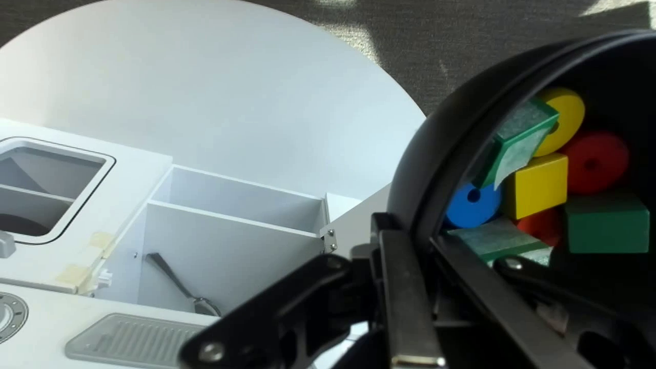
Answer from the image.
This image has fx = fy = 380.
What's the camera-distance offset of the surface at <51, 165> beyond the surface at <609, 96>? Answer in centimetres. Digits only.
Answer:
34.2
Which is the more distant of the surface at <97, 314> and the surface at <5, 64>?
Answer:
surface at <5, 64>
